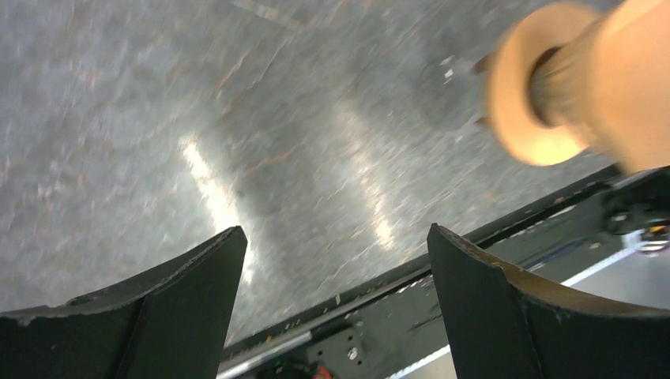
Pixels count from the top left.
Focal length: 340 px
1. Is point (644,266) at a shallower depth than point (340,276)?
No.
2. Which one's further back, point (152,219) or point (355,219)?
Point (355,219).
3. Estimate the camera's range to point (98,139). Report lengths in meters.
0.307 metres.
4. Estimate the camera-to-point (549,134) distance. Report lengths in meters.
0.266 metres.
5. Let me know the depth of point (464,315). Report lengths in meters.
0.108 metres.
